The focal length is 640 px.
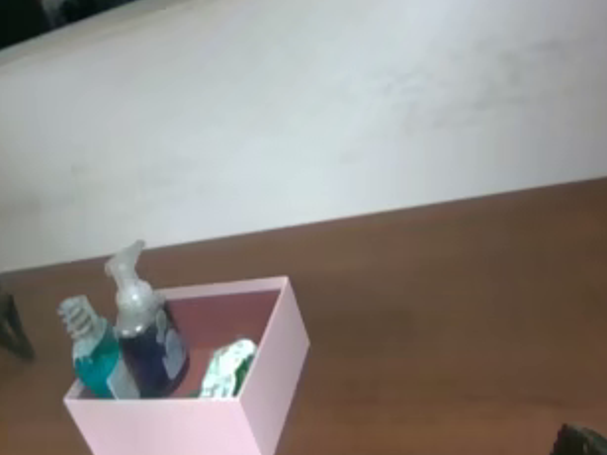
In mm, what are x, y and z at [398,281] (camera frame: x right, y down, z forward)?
(112, 67, 817)

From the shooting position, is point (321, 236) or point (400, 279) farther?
point (321, 236)

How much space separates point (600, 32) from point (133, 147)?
0.657 metres

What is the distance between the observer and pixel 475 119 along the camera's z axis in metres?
0.909

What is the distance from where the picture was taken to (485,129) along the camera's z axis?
0.913m

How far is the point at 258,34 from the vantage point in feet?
2.948

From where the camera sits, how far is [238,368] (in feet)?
2.129

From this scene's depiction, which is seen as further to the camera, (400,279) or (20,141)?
(20,141)

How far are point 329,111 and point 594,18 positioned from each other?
0.333 meters

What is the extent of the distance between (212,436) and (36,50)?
2.293 feet

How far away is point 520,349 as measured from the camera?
2.164 ft

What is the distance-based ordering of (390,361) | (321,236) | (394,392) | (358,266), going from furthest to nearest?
1. (321,236)
2. (358,266)
3. (390,361)
4. (394,392)

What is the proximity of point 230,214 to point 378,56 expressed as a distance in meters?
0.340

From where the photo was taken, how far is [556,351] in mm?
645

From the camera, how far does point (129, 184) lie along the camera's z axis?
1054 mm

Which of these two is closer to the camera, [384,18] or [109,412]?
[109,412]

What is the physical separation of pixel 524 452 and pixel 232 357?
279mm

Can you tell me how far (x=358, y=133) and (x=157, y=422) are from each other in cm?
52.5

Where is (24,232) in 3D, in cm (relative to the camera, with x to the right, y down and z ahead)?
(-52.4, 0.9, 114.3)

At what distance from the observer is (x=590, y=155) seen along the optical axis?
0.908 metres

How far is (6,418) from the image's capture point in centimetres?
75.7

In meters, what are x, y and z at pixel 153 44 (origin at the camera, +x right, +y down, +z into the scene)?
(-0.223, -0.271, 0.930)

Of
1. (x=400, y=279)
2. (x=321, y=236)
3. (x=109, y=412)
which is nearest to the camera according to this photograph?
(x=109, y=412)
